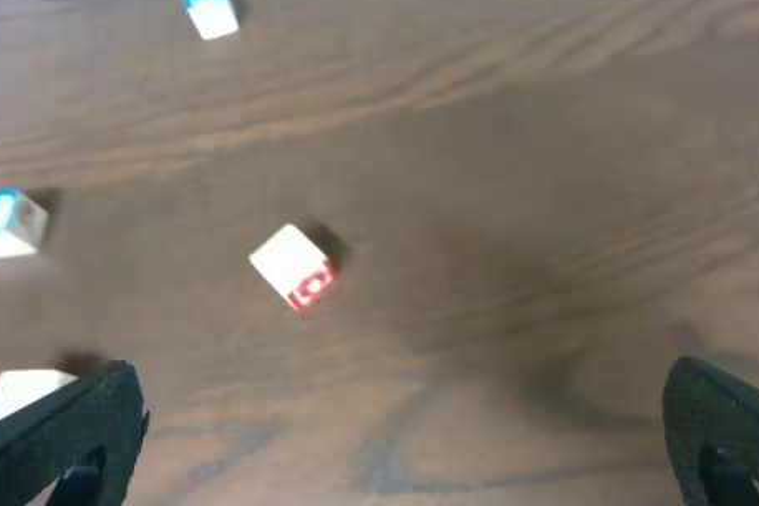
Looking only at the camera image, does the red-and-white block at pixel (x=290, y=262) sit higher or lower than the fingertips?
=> The red-and-white block at pixel (x=290, y=262) is higher in the camera image.
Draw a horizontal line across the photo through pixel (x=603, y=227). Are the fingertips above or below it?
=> The fingertips appear below pixel (x=603, y=227) in the photo.
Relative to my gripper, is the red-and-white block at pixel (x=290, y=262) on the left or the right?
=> It's left for the red-and-white block at pixel (x=290, y=262).
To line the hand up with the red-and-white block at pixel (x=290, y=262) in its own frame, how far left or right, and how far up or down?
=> It's 56 mm left and 75 mm down.
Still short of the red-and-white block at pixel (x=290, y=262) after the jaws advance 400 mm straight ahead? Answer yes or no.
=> No
